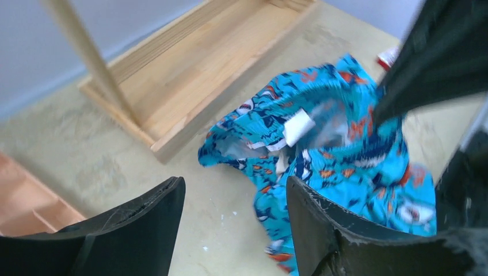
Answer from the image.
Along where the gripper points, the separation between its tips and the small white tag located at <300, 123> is 8.3 cm.
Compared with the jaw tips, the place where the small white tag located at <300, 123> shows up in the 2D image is higher.
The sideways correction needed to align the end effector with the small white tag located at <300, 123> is 5.7 cm to the right.
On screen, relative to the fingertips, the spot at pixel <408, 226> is lower.
